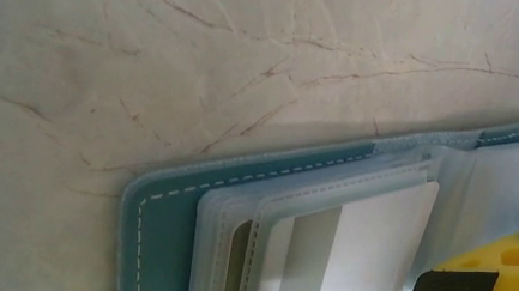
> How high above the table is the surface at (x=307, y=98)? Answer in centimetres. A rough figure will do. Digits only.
0
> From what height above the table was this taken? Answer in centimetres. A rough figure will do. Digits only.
7
